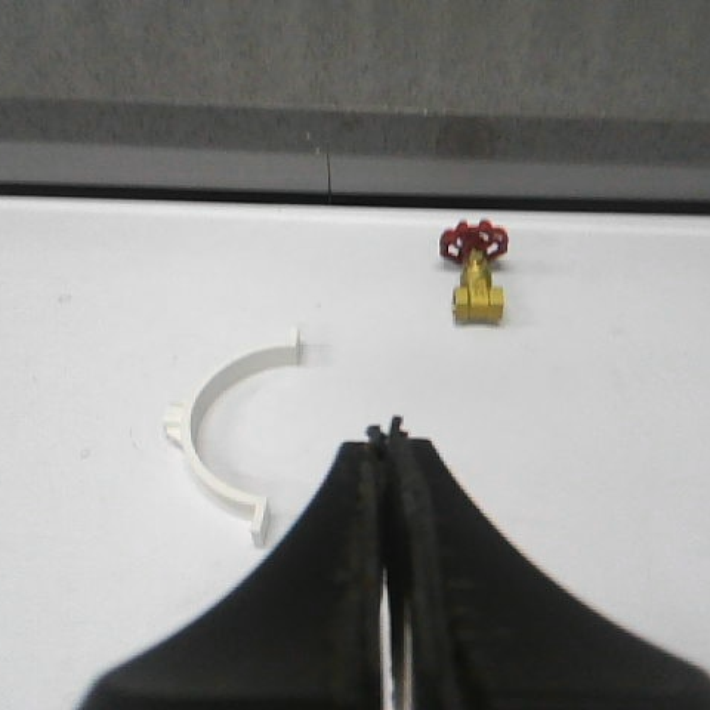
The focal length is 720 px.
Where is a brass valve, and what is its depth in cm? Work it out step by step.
Pixel: (474, 244)
Endpoints: (474, 225), (474, 321)
Size in pixels = 321 - 225 = 96 px
Actual size ≈ 7.2 cm
Distance from the camera = focal length × actual size / size in pixels = 720 × 7.2 / 96 = 54.0 cm
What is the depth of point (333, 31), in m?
0.604
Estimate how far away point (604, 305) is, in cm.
53.8
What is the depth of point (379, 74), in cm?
57.6
